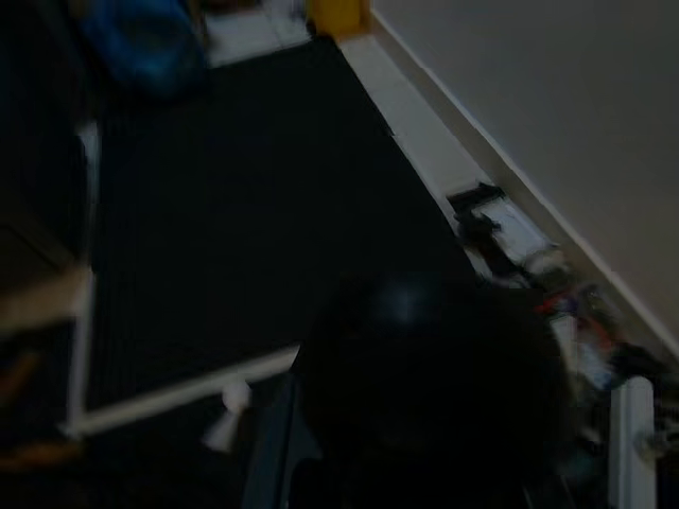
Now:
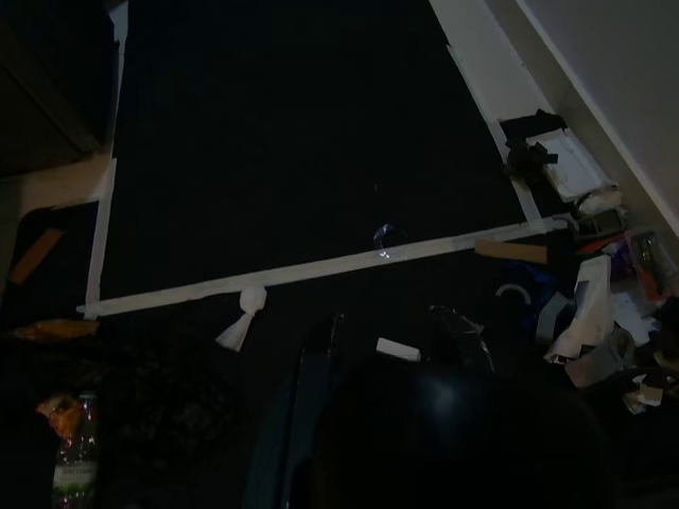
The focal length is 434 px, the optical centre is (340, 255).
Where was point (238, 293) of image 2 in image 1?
[221, 393]
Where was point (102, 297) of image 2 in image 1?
[87, 416]
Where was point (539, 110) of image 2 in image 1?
[480, 184]
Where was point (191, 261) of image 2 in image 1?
[173, 366]
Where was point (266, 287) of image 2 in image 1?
[249, 384]
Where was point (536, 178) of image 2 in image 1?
[487, 246]
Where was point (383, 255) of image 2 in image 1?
hidden
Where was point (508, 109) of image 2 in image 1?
[453, 185]
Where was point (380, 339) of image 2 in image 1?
hidden
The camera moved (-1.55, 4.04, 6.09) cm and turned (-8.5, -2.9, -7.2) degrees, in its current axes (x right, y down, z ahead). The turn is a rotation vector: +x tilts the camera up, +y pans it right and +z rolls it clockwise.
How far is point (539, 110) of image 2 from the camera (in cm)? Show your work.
Match in image 1: (480, 184)
Lens distortion: small
Without the rotation = (480, 184) rotated by (8.5, 2.9, 7.2) degrees = (522, 135)
Shift in y = 135 - 110 = 25 px
Pixels from centre = 135 - 255 = -120 px
Depth = (focal length * move down - pixels from centre * move ahead) / shift = (434 * 4.04 - (-120) * 6.09) / 25 = (1753.36 - (-730.8)) / 25 = 2484.16 / 25 = 99.4 cm
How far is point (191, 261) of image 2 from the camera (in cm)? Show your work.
Match in image 1: (173, 366)
Lens distortion: small
Without the rotation = (173, 366) rotated by (8.5, 2.9, 7.2) degrees = (193, 279)
Shift in y = 279 - 261 = 18 px
Pixels from centre = 279 - 255 = 24 px
Depth = (focal length * move down - pixels from centre * move ahead) / shift = (434 * 4.04 - 24 * 6.09) / 18 = (1753.36 - 146.16) / 18 = 1607.2 / 18 = 89.3 cm
